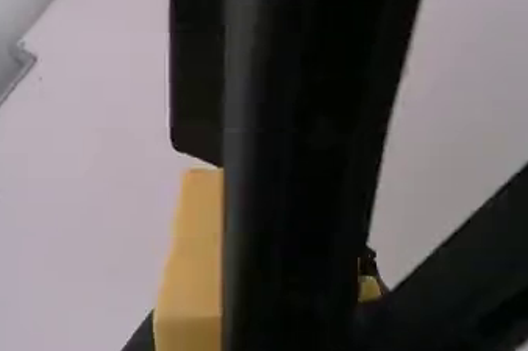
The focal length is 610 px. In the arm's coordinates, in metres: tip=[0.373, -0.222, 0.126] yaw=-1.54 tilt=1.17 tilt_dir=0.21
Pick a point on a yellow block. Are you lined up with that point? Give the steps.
Yellow block: at (188, 325)
Spot straight below the gripper: (274, 309)
Gap right in the picture ≈ 0.006 m, ignoring height (the point only appears left of the landing spot because of the viewpoint)
Gap up in the picture ≈ -0.013 m
Picture right, in the arm's axes = (cos(yaw), sin(yaw)) = (cos(-1.54), sin(-1.54)) = (0.031, -1.000)
Picture up, in the arm's axes = (-sin(yaw), cos(yaw)) = (1.000, 0.031)
Move = gap right × picture right + gap up × picture up = 0.006 × (0.031, -1.000) + (-0.013) × (1.000, 0.031) = (-0.013, -0.006) m
Target = tip + move = (0.373, -0.222) + (-0.013, -0.006) = (0.360, -0.228) m
Length of the move = √((-0.013)² + (-0.006)²) = 0.014 m
Lined up (within 0.02 m)? 0.014 < 0.02, so yes
